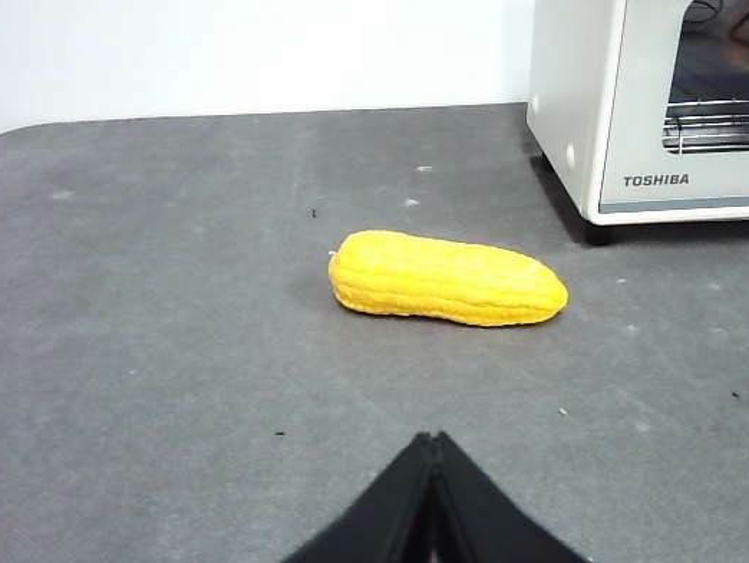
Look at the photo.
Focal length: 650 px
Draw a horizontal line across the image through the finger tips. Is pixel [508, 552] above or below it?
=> below
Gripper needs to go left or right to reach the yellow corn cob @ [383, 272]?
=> left
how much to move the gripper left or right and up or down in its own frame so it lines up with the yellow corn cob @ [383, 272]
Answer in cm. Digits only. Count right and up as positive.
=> (-2.7, -2.8)
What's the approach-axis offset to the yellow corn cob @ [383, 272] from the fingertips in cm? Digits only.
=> 23.9
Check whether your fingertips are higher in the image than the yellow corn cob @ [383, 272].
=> no
